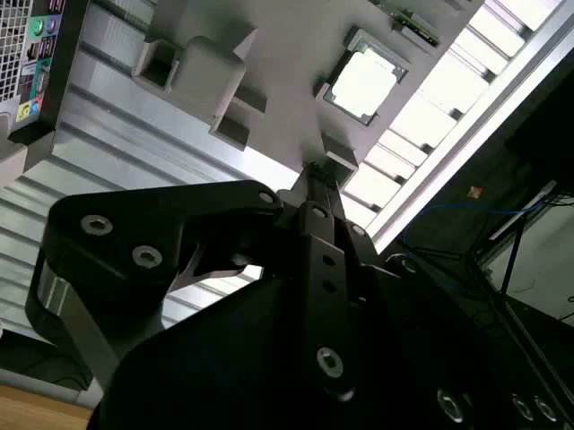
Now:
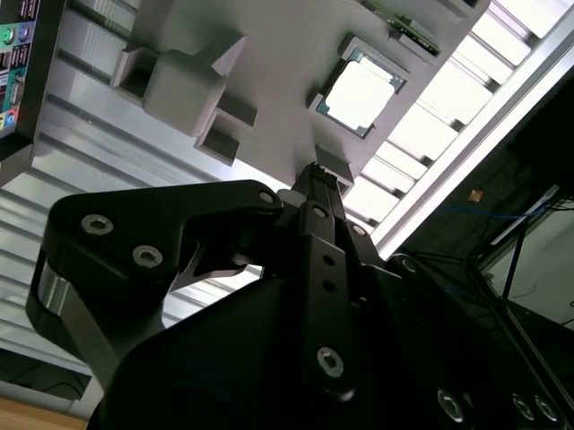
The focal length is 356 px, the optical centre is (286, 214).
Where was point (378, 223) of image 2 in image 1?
[380, 209]
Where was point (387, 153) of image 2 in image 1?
[389, 141]
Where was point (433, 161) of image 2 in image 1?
[433, 149]
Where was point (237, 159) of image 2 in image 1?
[248, 145]
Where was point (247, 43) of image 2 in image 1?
[258, 36]
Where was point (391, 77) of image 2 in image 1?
[393, 67]
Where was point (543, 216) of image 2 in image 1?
[541, 211]
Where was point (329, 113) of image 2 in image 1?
[335, 101]
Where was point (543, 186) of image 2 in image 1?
[541, 182]
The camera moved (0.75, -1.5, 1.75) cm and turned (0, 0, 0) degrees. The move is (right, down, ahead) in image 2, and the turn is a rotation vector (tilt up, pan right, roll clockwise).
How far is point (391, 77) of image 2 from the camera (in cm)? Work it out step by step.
Match in image 1: (393, 67)
Lens distortion: small
Corrected for the turn = (393, 67) rotated by (0, 0, 0) degrees = (393, 67)
Shift in y = 67 − 77 = -10 px
Pixels from centre = 67 − 214 = -147 px
Depth = (focal length × move down − pixels from centre × move ahead) / shift = (356 × (-1.5) − (-147) × 1.75) / (-10) = (-534 − (-257.25)) / (-10) = -276.75 / (-10) = 27.7 cm
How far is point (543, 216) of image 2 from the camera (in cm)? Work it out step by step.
Match in image 1: (541, 211)
Lens distortion: small
Corrected for the turn = (541, 211) rotated by (0, 0, 0) degrees = (541, 211)
Shift in y = 211 − 216 = -5 px, too small to triangulate
Depth by eye ≈ 115.0 cm
